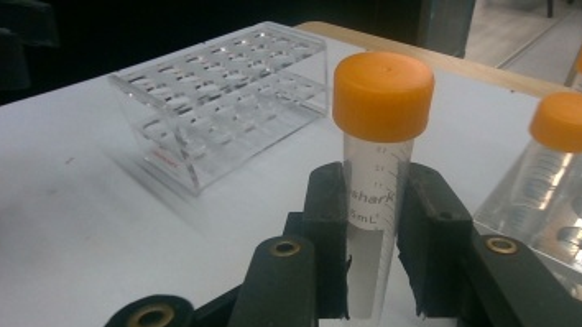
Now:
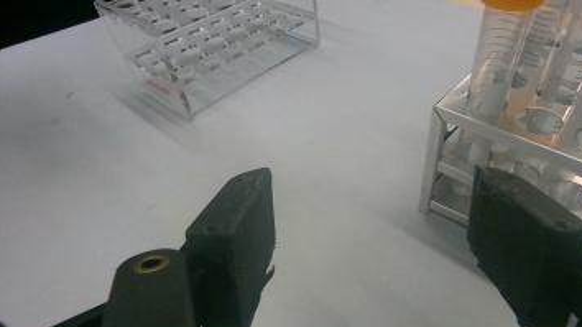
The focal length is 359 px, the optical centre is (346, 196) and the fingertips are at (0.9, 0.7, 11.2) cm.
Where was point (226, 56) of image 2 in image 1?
[237, 131]
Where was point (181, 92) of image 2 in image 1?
[189, 165]
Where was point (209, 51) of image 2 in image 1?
[220, 124]
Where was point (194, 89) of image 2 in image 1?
[204, 163]
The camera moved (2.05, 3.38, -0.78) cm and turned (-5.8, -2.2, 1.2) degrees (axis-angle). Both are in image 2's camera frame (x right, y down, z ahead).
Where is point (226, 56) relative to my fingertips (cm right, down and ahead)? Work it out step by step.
Match in image 1: (237, 131)
Lens distortion: small
Without the rotation = (237, 131) rotated by (5.8, 2.2, -1.2) degrees = (248, 96)
Disparity in y = 96 - 56 = 40 px
Pixels from centre = 96 - 196 = -100 px
Depth = (focal length * move down - pixels from centre * move ahead) / disparity = (359 * 3.38 - (-100) * (-0.78)) / 40 = (1213.42 - 78) / 40 = 1135.42 / 40 = 28.4 cm
Right of the camera = (x - centre x) * depth / focal length = (226 - 346) * 28.4 / 359 = -9.5 cm
Down from the camera = (y - centre y) * depth / focal length = (56 - 196) * 28.4 / 359 = -11.1 cm
Offset = (right, down, depth) - fingertips = (-9.5, -11.1, 28.4) - (0.9, 0.7, 11.2) = (-10.4, -11.8, 17.2) cm
Between the fingers? no
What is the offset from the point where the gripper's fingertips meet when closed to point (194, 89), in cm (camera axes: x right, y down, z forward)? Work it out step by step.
Match in image 1: (204, 163)
Lens distortion: small
Without the rotation = (204, 163) rotated by (5.8, 2.2, -1.2) degrees = (217, 129)
Disparity in y = 129 - 89 = 40 px
Pixels from centre = 129 - 196 = -67 px
Depth = (focal length * move down - pixels from centre * move ahead) / disparity = (359 * 3.38 - (-67) * (-0.78)) / 40 = (1213.42 - 52.26) / 40 = 1161.16 / 40 = 29.0 cm
Right of the camera ~ -12.3 cm
Down from the camera ~ -8.8 cm
Offset = (right, down, depth) - fingertips = (-12.3, -8.8, 29.0) - (0.9, 0.7, 11.2) = (-13.2, -9.5, 17.8) cm
Between the fingers? no
